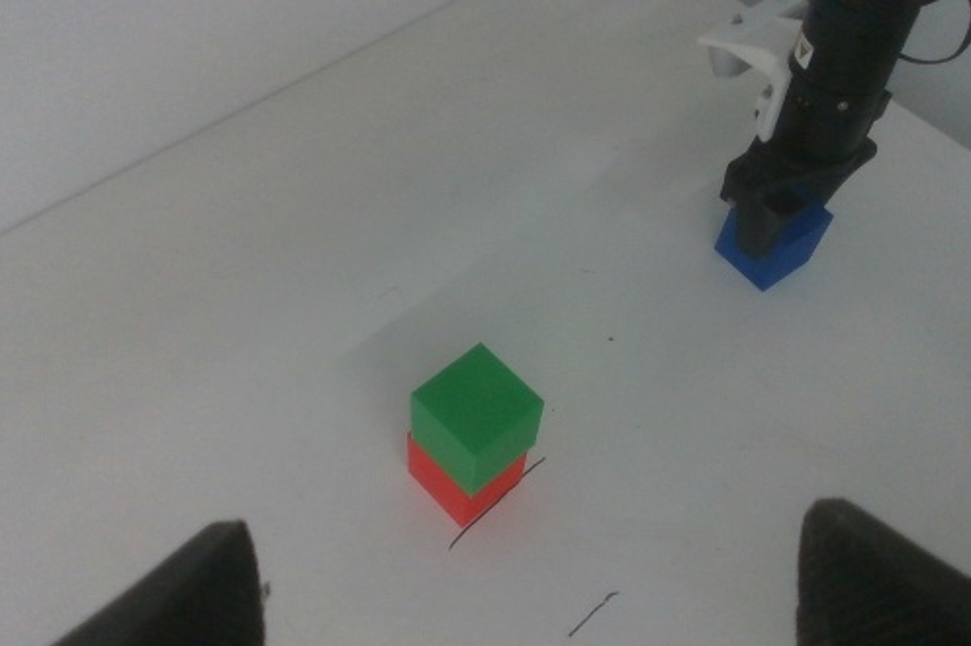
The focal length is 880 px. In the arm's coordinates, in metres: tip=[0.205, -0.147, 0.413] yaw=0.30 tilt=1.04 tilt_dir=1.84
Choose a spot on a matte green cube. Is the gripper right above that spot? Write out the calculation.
Matte green cube: pixel (476, 410)
Going straight down, the gripper lands: below the picture
Offset right in the picture: about -0.007 m
Offset up in the picture: about 0.203 m
Picture right, in the arm's axes = (cos(yaw), sin(yaw)) = (cos(0.30), sin(0.30)) = (0.955, 0.296)
Picture up, in the arm's axes = (-sin(yaw), cos(yaw)) = (-0.296, 0.955)
Move = offset right * picture right + offset up * picture up = -0.007 * (0.955, 0.296) + 0.203 * (-0.296, 0.955) = (-0.067, 0.192) m
Target = tip + move = (0.205, -0.147) + (-0.067, 0.192) = (0.138, 0.045) m
Length of the move = sqrt((-0.067)^2 + 0.192^2) = 0.203 m
Lined up (within 0.02 m)? 0.203 >= 0.02, so no
